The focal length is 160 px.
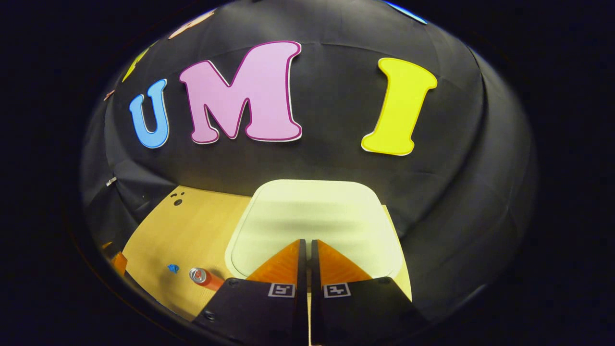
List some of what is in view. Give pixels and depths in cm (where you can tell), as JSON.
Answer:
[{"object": "blue paper", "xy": [173, 268]}, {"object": "pop can", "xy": [204, 277], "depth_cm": 21.4}]

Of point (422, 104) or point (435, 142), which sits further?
point (435, 142)

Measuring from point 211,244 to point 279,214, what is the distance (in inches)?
16.34

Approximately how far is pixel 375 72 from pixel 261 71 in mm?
247

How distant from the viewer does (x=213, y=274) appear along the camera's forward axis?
266 mm

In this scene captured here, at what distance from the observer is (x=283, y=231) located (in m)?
0.177

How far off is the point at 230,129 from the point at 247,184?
0.260 meters

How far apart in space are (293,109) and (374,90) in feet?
0.626

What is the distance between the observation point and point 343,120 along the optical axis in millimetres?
334

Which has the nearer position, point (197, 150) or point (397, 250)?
point (397, 250)

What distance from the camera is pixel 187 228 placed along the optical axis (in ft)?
1.482

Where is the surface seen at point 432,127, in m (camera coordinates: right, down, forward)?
(0.336, -0.156, 0.295)

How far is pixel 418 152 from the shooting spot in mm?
362

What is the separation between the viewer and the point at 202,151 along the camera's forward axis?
0.429 m

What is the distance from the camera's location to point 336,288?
6.0 centimetres

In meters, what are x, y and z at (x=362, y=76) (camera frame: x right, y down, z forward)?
(0.116, -0.246, 0.247)

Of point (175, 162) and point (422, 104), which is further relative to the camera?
point (175, 162)

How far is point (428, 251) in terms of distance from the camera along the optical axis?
1.482ft
